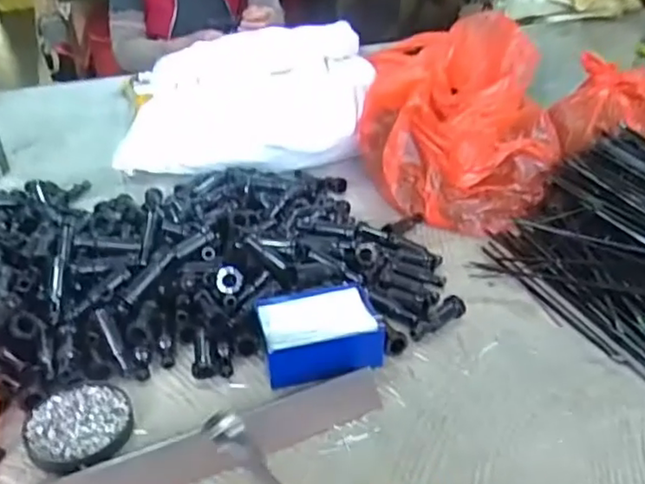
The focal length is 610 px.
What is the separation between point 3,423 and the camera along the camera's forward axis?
530 mm

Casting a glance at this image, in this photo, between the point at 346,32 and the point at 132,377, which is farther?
the point at 346,32

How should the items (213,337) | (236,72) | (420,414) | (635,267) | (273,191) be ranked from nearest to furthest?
(420,414), (213,337), (635,267), (273,191), (236,72)

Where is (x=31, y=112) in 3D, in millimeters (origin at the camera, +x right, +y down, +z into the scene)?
(-574, -256, 1209)

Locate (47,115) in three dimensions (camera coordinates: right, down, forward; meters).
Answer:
(-0.538, -0.247, 1.198)

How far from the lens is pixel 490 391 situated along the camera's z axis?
0.553 meters

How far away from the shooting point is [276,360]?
54.4 centimetres

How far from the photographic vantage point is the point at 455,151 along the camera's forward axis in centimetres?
77.9

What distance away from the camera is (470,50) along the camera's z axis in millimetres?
883

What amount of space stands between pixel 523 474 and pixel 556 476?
2.5 cm

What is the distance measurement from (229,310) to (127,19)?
137.2 cm

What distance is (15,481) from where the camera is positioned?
47.7 cm

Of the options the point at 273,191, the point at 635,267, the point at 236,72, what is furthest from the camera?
the point at 236,72

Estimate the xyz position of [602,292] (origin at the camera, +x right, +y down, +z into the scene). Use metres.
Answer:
(0.297, 0.054, 0.650)

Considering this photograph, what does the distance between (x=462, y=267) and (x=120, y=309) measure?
1.275 feet

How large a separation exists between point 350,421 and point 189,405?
14.4 centimetres

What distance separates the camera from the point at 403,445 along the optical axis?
50.2 cm

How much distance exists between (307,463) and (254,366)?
12.6 cm

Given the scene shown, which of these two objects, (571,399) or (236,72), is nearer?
(571,399)

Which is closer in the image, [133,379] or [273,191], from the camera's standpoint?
[133,379]

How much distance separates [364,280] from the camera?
670mm

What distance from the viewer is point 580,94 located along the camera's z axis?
3.126ft
